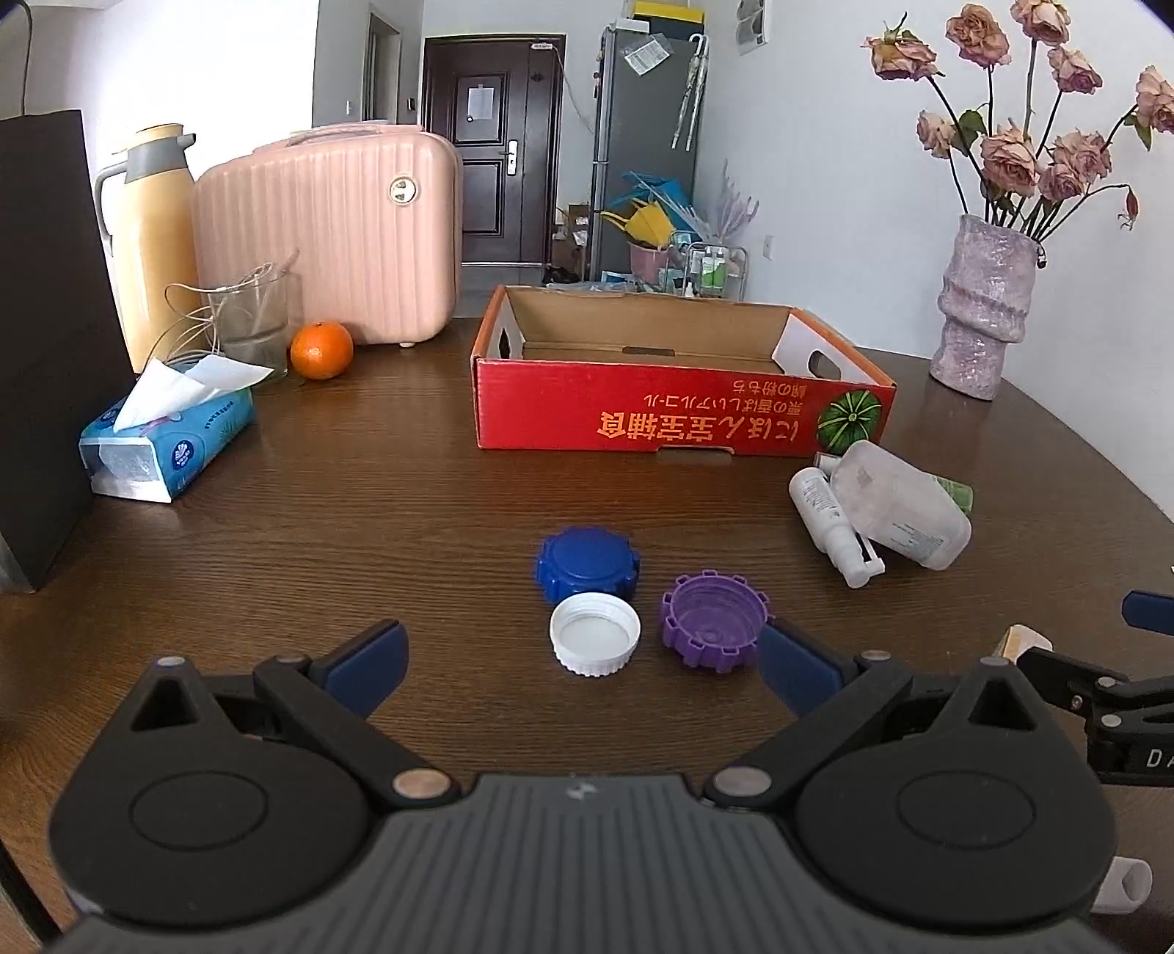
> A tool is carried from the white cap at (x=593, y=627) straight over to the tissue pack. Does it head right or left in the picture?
Left
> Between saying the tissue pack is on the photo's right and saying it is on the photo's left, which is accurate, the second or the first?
The second
